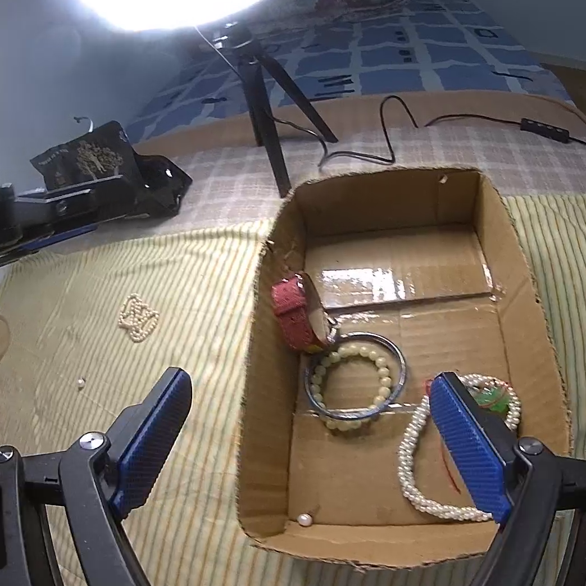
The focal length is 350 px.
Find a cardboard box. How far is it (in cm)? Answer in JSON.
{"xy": [415, 257], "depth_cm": 27.9}
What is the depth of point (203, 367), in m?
0.276
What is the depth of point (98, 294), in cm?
36.5
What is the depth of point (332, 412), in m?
0.220
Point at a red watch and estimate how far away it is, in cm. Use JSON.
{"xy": [309, 331], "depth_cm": 21.6}
